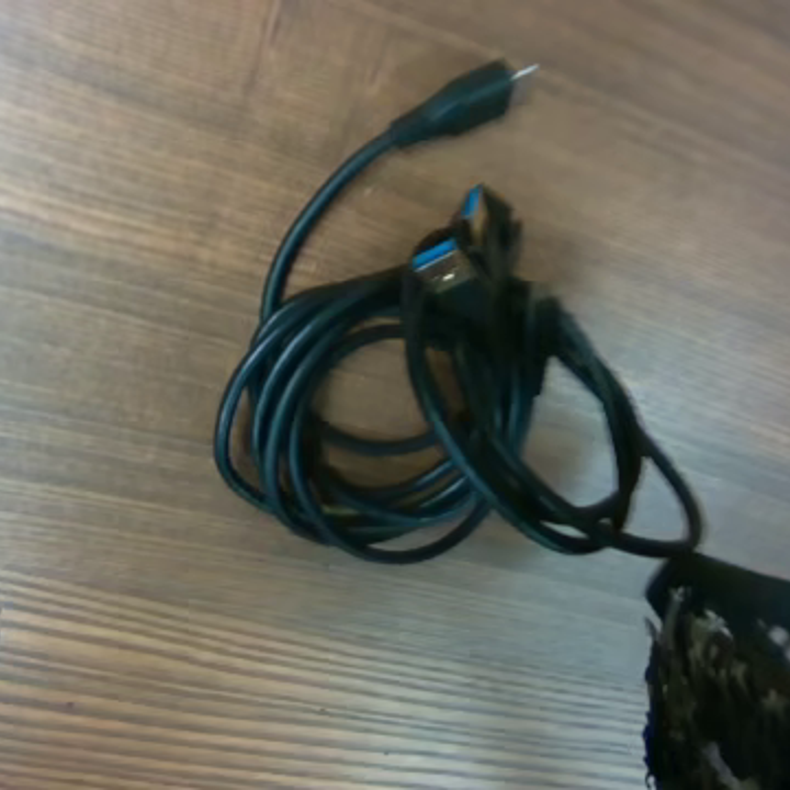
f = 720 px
In this image, is the wider plug at (x=472, y=220) less than 120 mm from the tips of the fingers?
No
How far back from the lens is the thin plug at (x=505, y=84) (mm)? Answer in a sentence.
I'd say 239 mm.
The gripper should point straight at the thin plug at (x=505, y=84). How far must it move in each in-plane direction (mm)? Reply in plain English.
59 mm right and 62 mm up to line up with the thin plug at (x=505, y=84).
